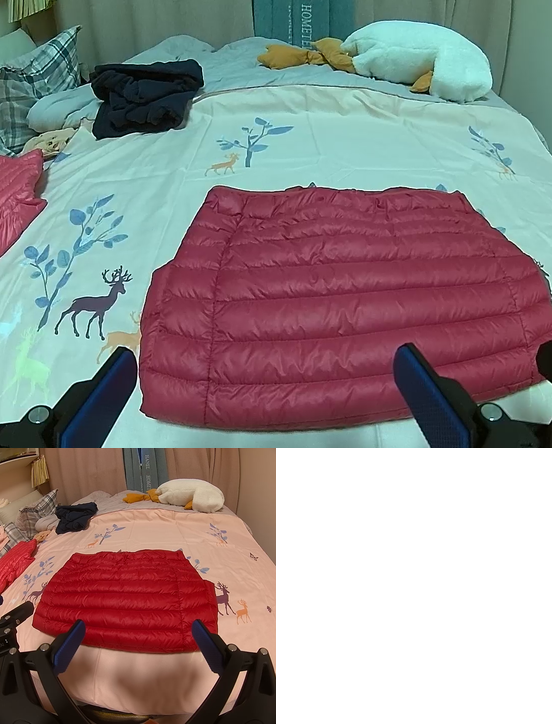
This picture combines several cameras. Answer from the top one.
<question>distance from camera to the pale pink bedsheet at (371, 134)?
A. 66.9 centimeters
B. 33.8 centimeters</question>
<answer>A</answer>
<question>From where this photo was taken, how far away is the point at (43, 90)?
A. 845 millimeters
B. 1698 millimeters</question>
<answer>A</answer>
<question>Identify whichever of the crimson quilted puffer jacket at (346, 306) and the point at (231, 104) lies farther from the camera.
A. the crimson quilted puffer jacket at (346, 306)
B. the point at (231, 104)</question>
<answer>B</answer>
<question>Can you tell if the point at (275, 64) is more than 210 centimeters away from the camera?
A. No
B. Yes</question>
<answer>A</answer>
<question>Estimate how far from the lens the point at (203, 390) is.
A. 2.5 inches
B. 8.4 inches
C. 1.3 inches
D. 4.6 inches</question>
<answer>B</answer>
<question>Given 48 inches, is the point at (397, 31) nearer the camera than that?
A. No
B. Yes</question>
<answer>B</answer>
